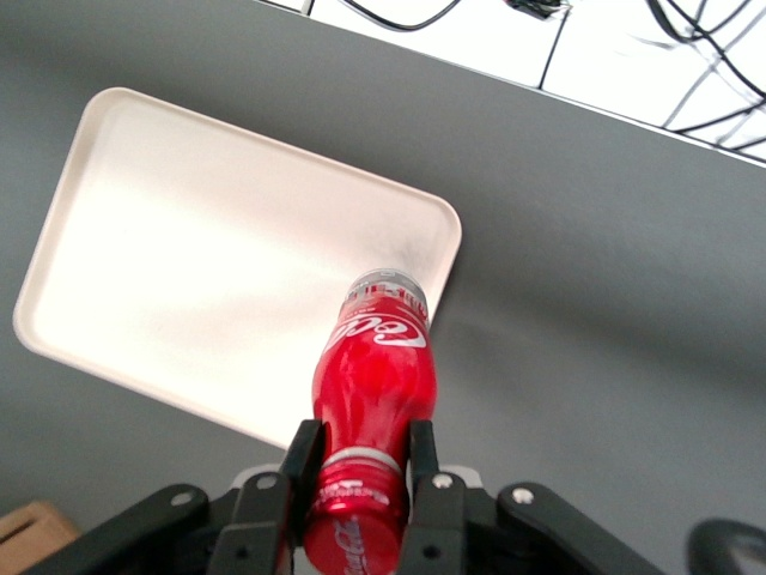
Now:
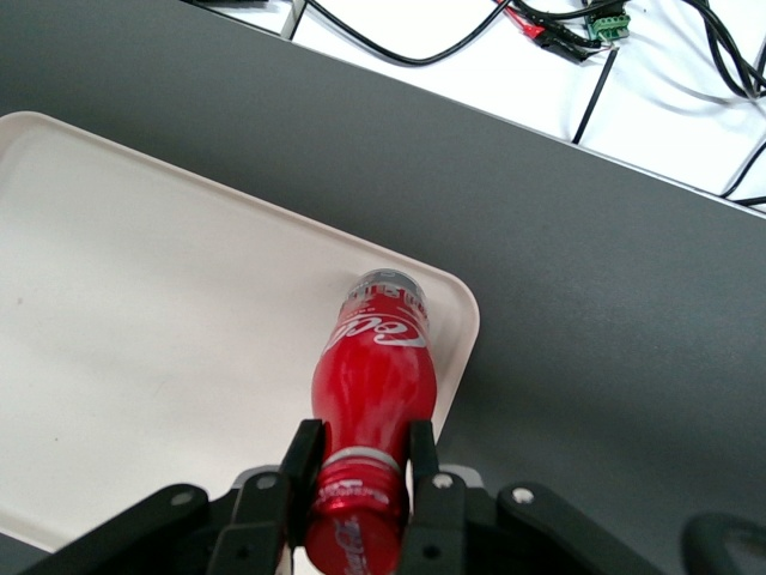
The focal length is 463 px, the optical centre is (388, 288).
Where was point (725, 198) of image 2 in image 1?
[666, 129]
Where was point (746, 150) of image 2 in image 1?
[682, 86]
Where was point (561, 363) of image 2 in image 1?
[526, 262]
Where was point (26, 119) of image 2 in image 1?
[116, 93]
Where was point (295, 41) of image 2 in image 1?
[311, 16]
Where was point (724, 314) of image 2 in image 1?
[656, 221]
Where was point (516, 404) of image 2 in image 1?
[491, 293]
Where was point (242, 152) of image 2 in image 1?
[276, 110]
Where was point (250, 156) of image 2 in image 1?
[283, 112]
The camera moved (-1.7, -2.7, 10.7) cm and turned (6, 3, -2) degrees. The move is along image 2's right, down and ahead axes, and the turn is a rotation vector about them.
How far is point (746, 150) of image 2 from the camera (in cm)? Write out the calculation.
In image 1: (682, 86)
Lens distortion: small
Corrected for the turn = (682, 86) rotated by (-6, -3, 2) degrees = (645, 156)
Disparity in x = 645 - 746 = -101 px
Pixels from centre = 645 - 388 = 257 px
Depth = (focal length * move right - pixels from centre * move ahead) / disparity = (463 * (-1.7) - 257 * 10.7) / (-101) = (-787.1 - 2749.9) / (-101) = -3537 / (-101) = 35.0 cm
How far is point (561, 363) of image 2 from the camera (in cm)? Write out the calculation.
In image 1: (526, 262)
Lens distortion: small
Corrected for the turn = (526, 262) rotated by (-6, -3, 2) degrees = (500, 315)
Disparity in x = 500 - 561 = -61 px
Pixels from centre = 500 - 388 = 112 px
Depth = (focal length * move right - pixels from centre * move ahead) / disparity = (463 * (-1.7) - 112 * 10.7) / (-61) = (-787.1 - 1198.4) / (-61) = -1985.5 / (-61) = 32.5 cm
